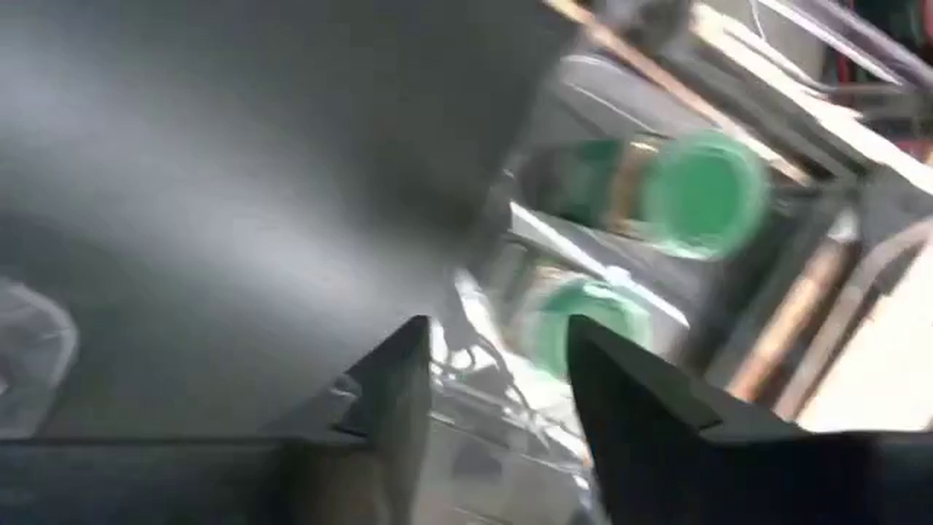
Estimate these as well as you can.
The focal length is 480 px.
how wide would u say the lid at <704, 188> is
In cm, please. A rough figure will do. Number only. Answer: 4
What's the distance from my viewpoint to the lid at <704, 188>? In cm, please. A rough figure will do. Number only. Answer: 16
